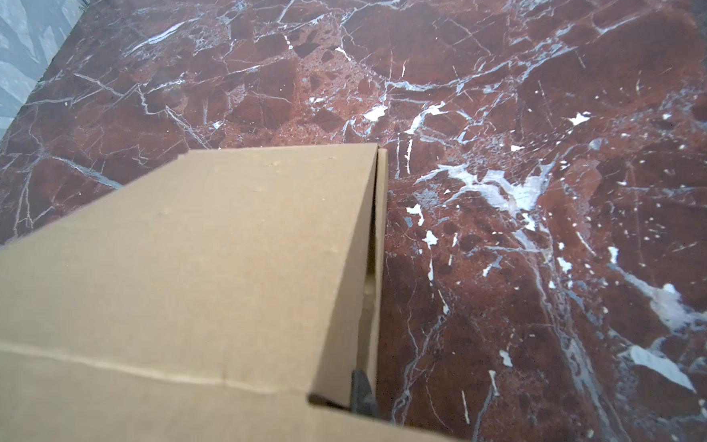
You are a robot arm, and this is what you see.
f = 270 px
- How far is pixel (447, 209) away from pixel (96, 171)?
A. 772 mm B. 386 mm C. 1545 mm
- B.
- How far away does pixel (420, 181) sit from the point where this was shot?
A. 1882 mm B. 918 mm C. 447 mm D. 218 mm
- D.
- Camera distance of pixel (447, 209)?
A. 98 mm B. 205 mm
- B.
